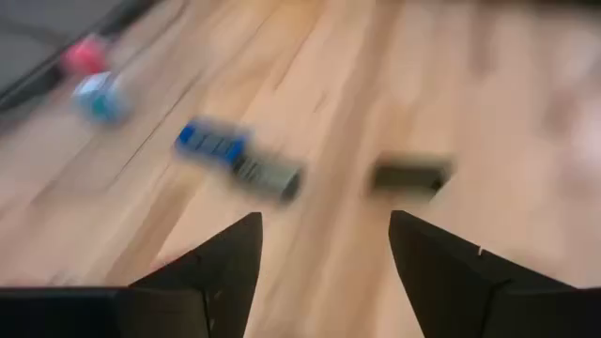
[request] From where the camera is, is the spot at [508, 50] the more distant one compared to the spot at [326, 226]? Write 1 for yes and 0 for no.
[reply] 1
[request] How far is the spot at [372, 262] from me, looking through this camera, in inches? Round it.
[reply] Approx. 9 inches
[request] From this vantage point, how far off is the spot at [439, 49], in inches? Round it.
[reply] Approx. 16 inches
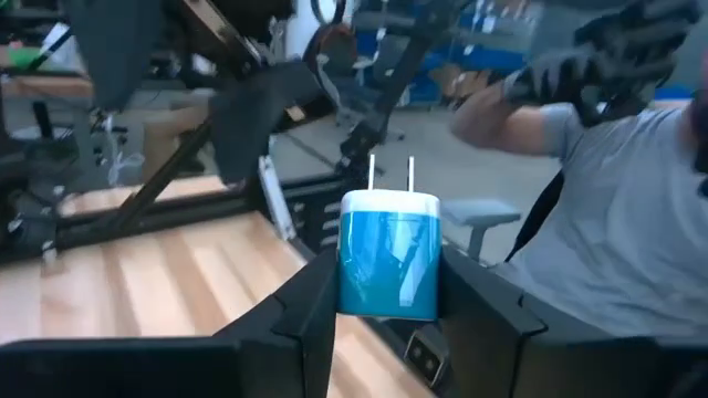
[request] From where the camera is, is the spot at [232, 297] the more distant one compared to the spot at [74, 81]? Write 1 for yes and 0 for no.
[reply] 0
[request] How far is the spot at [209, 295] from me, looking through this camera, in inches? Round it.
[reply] Approx. 18 inches
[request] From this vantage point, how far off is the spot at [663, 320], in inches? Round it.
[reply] Approx. 19 inches
